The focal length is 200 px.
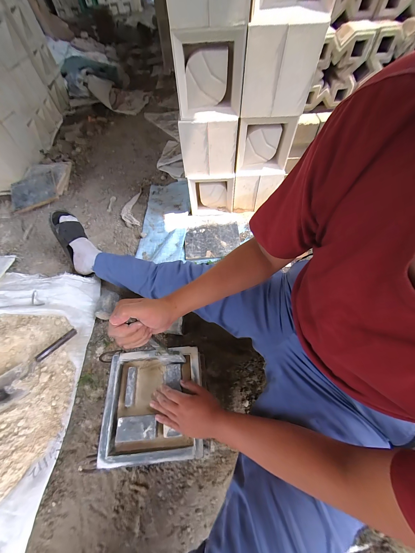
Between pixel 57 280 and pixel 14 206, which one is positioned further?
pixel 14 206

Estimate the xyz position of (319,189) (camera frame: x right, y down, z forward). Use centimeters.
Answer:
(12.7, -10.0, 23.1)

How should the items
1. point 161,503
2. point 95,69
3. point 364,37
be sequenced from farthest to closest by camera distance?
point 95,69 → point 364,37 → point 161,503

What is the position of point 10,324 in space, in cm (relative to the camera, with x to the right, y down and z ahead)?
(-71.1, 17.3, 73.0)

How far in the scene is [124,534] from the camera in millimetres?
489

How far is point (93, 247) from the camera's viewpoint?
827 millimetres

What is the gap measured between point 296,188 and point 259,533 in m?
0.528

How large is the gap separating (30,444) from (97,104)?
2242mm

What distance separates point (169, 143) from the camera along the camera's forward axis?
5.000ft

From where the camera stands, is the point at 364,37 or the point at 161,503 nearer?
the point at 161,503

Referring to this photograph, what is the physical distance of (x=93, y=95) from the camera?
171.5 cm

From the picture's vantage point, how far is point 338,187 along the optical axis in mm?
210

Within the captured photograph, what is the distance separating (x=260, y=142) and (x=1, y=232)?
1.324m

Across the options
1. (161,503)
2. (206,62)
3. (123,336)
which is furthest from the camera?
(206,62)

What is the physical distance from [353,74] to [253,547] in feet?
4.342

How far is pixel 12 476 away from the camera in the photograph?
1.681ft

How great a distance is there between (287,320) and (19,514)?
779 mm

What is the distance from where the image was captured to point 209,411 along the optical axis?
44.6 centimetres

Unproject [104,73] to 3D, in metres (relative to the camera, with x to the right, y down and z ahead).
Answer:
(-0.893, -1.759, 1.757)

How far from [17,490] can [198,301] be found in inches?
26.52

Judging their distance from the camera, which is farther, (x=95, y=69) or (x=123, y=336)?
(x=95, y=69)

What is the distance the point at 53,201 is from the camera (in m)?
1.087

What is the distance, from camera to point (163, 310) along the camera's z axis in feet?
1.112
